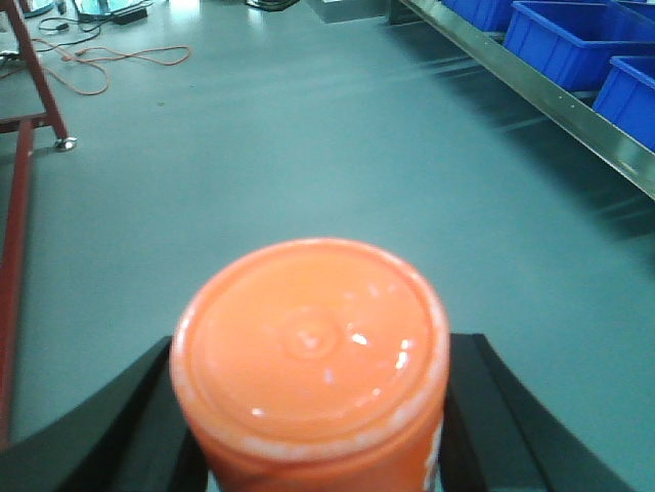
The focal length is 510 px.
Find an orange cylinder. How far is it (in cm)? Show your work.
Position in the image: (309, 343)
Endpoints: (170, 364), (449, 364)
Apparent size = 449 - 170 = 279 px
Actual size ≈ 5.2 cm
Distance from the camera = focal length × actual size / apparent size = 510 × 5.2 / 279 = 9.5 cm
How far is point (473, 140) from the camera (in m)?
2.034
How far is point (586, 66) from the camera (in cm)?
159.4
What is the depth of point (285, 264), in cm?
11.4
